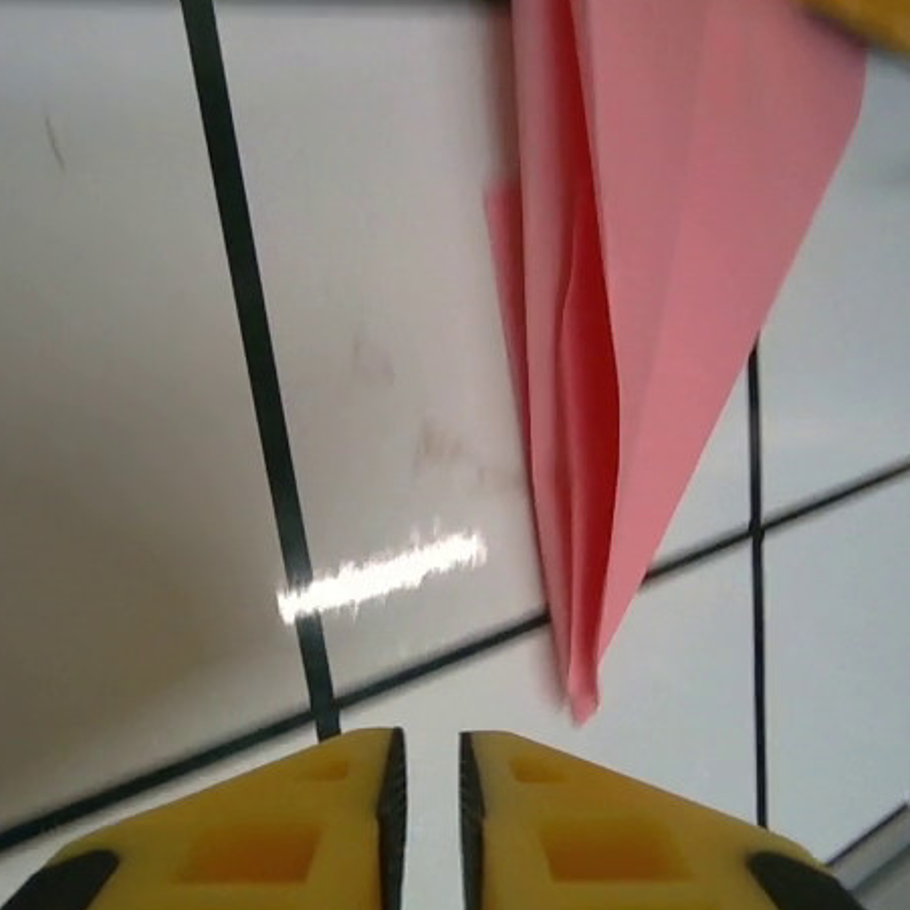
What's the sideways correction so the jaws line up with the paper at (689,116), in inches? No need to be exact. -> right by 2 in
would 4.9 in of forward travel leave the gripper short of the paper
Write 1 for yes and 0 for no. -> 0
